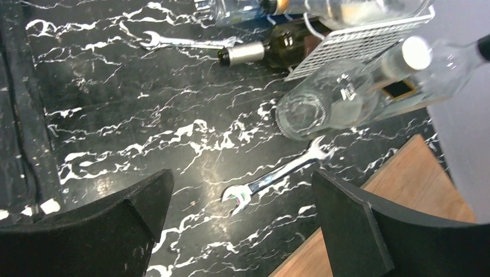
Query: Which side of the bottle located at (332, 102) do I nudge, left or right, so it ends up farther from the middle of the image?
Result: left
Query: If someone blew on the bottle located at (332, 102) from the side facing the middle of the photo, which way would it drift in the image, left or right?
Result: right
